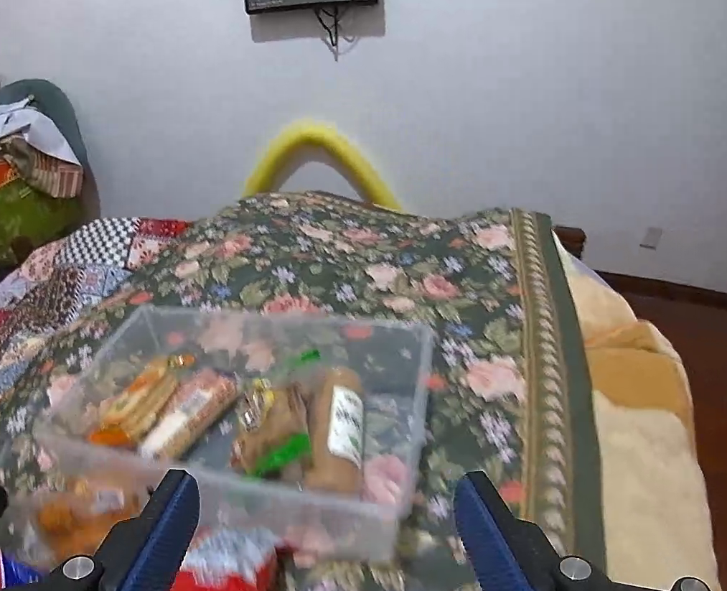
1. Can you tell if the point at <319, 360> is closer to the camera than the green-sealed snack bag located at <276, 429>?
nope
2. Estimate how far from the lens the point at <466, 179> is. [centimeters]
141.5
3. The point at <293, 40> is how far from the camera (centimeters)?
120.9
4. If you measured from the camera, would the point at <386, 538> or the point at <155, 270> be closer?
point at <386, 538>
